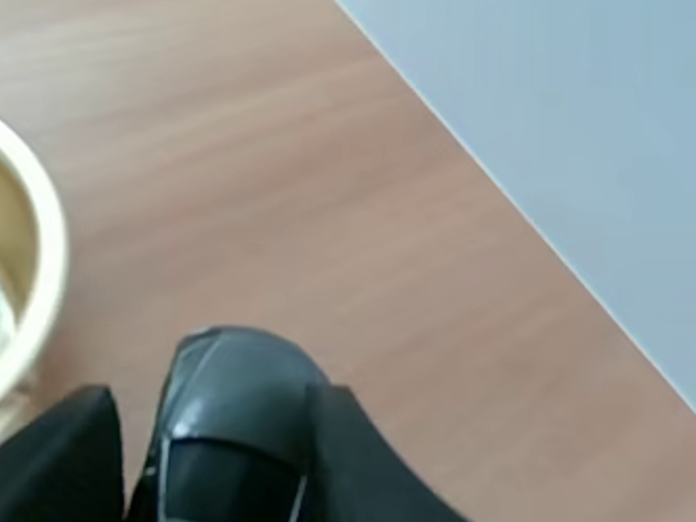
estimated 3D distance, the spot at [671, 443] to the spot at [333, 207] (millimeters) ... 180
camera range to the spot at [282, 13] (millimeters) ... 447
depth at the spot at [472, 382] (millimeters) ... 355
